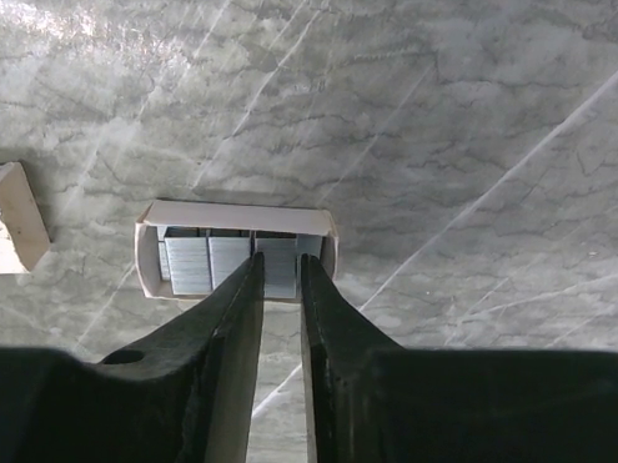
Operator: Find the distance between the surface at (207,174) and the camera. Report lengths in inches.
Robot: Around 6 inches.
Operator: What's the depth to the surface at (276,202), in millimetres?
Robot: About 151 millimetres.
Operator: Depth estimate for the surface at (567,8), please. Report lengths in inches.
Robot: Approximately 5 inches.
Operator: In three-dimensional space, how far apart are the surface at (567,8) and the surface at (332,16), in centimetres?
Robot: Estimated: 6 centimetres.
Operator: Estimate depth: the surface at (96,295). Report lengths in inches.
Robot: The depth is 7 inches.
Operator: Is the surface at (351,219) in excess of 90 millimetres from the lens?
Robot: Yes.
